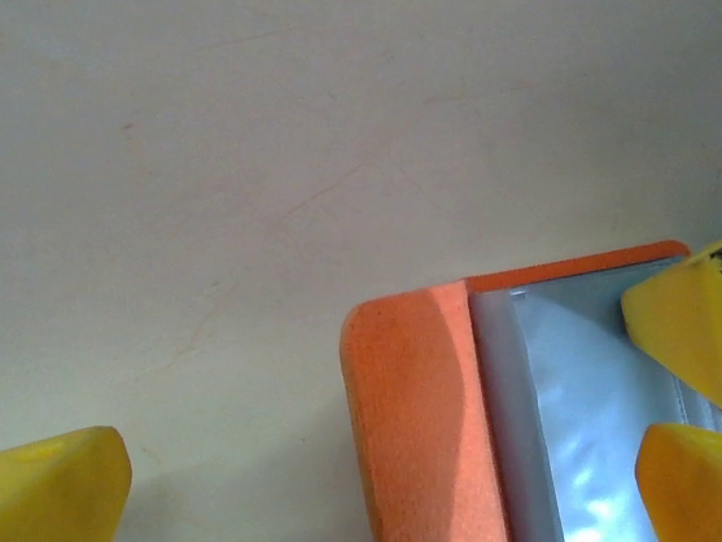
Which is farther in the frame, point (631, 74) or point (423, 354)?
point (631, 74)

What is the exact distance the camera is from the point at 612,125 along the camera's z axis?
148mm

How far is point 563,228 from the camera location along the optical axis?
5.63 inches

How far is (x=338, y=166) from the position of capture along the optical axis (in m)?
0.135

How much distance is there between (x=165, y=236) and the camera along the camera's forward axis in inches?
4.99

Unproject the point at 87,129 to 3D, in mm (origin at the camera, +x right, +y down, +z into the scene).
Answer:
(-67, -35, 126)

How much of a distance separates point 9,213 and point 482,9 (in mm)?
136

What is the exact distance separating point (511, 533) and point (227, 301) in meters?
0.090

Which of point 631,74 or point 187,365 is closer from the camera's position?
point 187,365

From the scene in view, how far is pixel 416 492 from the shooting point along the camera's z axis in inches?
4.78

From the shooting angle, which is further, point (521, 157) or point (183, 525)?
point (521, 157)

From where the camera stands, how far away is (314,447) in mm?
128

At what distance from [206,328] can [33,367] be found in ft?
0.131

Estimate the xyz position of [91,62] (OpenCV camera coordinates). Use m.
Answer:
(-0.067, -0.052, 0.127)

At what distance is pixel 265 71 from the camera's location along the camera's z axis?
13.3 centimetres

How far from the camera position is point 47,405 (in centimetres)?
12.0

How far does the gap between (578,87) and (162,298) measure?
130mm

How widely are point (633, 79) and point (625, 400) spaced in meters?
0.094

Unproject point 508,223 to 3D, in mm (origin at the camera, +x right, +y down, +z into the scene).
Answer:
(41, -13, 141)

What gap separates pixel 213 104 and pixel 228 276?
0.147 feet

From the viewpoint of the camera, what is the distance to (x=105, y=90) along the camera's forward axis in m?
0.127
